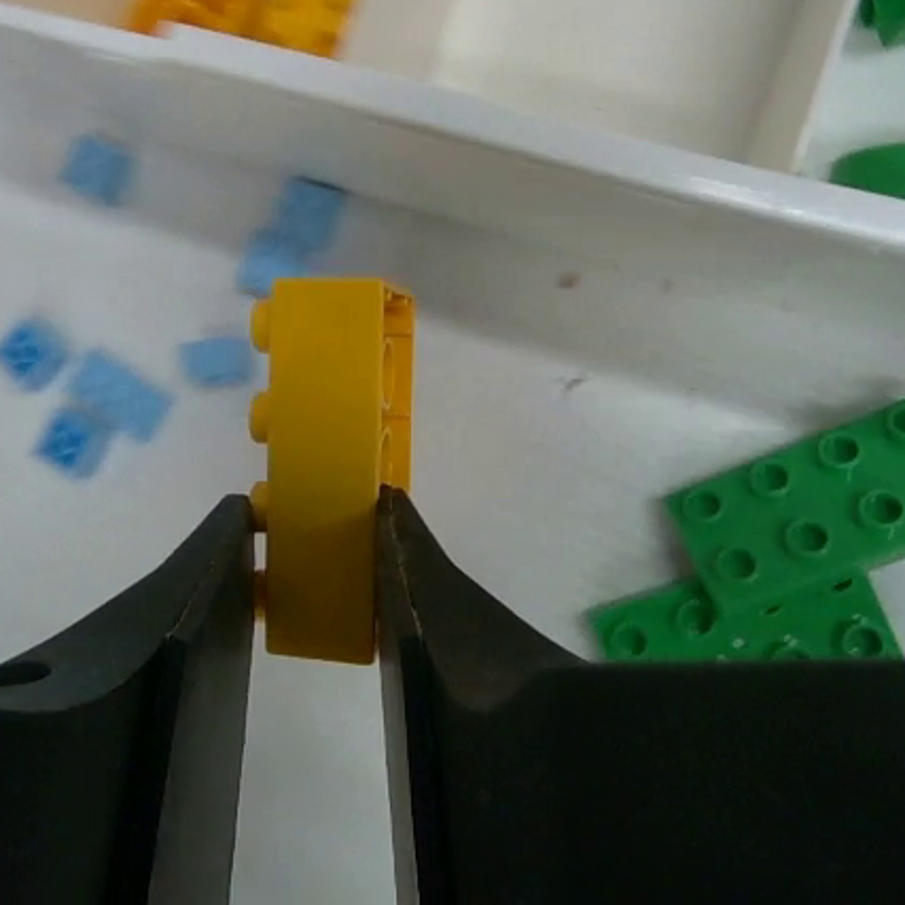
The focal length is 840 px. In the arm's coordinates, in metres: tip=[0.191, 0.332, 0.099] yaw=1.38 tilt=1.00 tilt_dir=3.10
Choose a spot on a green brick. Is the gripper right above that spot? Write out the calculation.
Green brick: pixel (878, 490)
Where the gripper would land: (318, 510)
Offset right in the image ≈ 0.110 m
Offset up in the image ≈ 0.002 m
Image right, in the arm's axes = (cos(yaw), sin(yaw)) = (cos(1.38), sin(1.38)) = (0.190, 0.982)
Image up, in the arm's axes = (-sin(yaw), cos(yaw)) = (-0.982, 0.190)
Move = offset right * image right + offset up * image up = 0.110 * (0.190, 0.982) + 0.002 * (-0.982, 0.190) = (0.019, 0.108) m
Goal = tip + move = (0.191, 0.332) + (0.019, 0.108) = (0.210, 0.440) m
Distance to move = sqrt(0.019^2 + 0.108^2) = 0.110 m
Lined up (within 0.02 m)? 0.110 >= 0.02, so no
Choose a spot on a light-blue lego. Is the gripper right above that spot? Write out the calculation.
Light-blue lego: pixel (111, 391)
Where the gripper would land: (318, 510)
Offset right in the image ≈ -0.085 m
Offset up in the image ≈ 0.034 m
Image right, in the arm's axes = (cos(yaw), sin(yaw)) = (cos(1.38), sin(1.38)) = (0.190, 0.982)
Image up, in the arm's axes = (-sin(yaw), cos(yaw)) = (-0.982, 0.190)
Move = offset right * image right + offset up * image up = -0.085 * (0.190, 0.982) + 0.034 * (-0.982, 0.190) = (-0.050, -0.077) m
Goal = tip + move = (0.191, 0.332) + (-0.050, -0.077) = (0.141, 0.255) m
Distance to move = sqrt((-0.050)^2 + (-0.077)^2) = 0.092 m
Lined up (within 0.02 m)? 0.092 >= 0.02, so no
